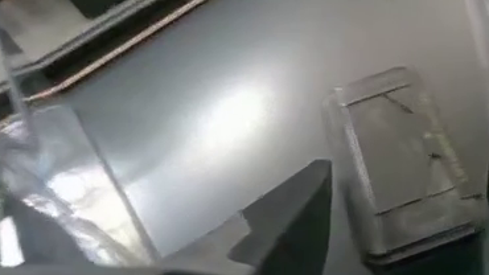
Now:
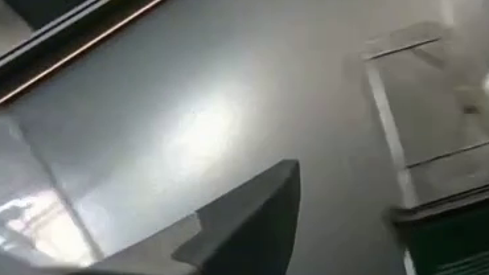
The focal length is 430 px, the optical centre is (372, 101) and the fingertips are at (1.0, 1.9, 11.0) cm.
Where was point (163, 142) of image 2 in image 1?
[204, 135]
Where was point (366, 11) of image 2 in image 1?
[399, 20]
